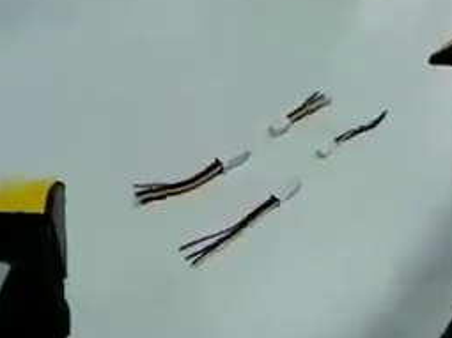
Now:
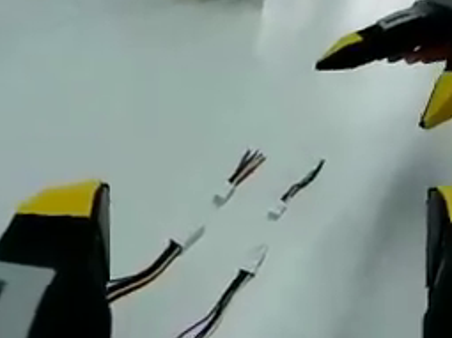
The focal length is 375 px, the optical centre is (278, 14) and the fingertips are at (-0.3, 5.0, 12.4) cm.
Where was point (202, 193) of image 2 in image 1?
[258, 124]
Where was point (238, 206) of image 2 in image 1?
[290, 140]
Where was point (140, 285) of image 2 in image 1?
[177, 192]
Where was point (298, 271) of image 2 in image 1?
[329, 207]
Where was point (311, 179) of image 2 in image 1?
[369, 127]
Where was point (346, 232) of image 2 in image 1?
[386, 181]
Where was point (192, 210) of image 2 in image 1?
[244, 136]
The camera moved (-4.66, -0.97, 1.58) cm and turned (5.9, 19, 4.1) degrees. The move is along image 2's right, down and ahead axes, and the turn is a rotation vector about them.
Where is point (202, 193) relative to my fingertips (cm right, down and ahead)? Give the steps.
Match in image 1: (258, 124)
Lens distortion: too large to triangulate
Depth by eye ≈ 26.0 cm
Right of the camera ≈ -5.8 cm
Down from the camera ≈ 13.8 cm
From the fingertips = (right, down, depth) − fingertips = (-5.8, 13.8, 26.0) − (-0.3, 5.0, 12.4) = (-5.5, 8.8, 13.6) cm
Between the fingers? no
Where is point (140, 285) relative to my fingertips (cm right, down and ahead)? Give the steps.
Match in image 1: (177, 192)
Lens distortion: too large to triangulate
Depth by eye ≈ 16.4 cm
Right of the camera ≈ -8.0 cm
Down from the camera ≈ 15.8 cm
From the fingertips = (right, down, depth) − fingertips = (-8.0, 15.8, 16.4) − (-0.3, 5.0, 12.4) = (-7.7, 10.8, 4.0) cm
Between the fingers? no
